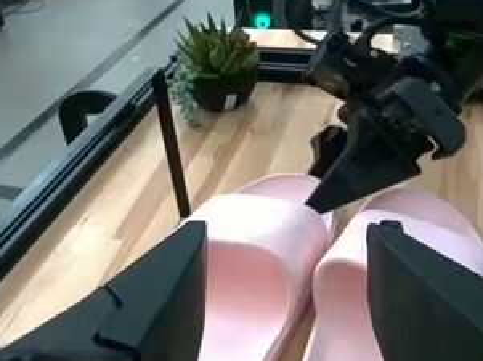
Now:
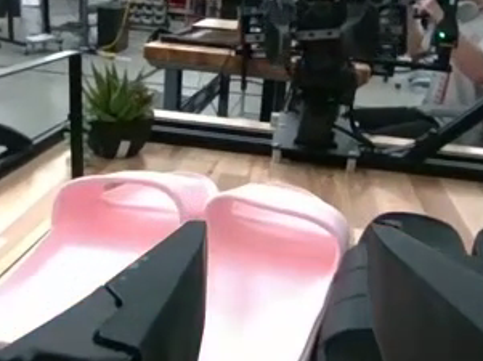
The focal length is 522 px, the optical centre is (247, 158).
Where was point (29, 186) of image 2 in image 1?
[138, 164]
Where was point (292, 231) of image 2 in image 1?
hidden
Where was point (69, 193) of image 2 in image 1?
hidden
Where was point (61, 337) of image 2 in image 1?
on the gripper
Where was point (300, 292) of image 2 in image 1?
out of view
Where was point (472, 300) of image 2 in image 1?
on the gripper
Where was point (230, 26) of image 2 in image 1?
out of view
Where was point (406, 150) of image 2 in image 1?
out of view
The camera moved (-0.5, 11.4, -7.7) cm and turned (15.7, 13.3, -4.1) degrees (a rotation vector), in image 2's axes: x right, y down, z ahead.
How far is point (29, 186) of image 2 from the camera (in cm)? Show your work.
Match in image 1: (138, 164)
Lens distortion: small
Corrected for the turn = (138, 164) rotated by (-15.7, -13.3, 4.1) degrees = (-12, 305)
Shift in y = 305 - 186 = 119 px
Pixels from centre = 305 - 158 = 147 px
Depth = (focal length * move down - pixels from centre * move ahead) / shift = (522 * 11.4 - 147 * (-7.7)) / 119 = (5950.8 - (-1131.9)) / 119 = 7082.7 / 119 = 59.5 cm
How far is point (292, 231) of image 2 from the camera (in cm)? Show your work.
Match in image 1: hidden, so can't triangulate
Depth by eye ~ 34.3 cm
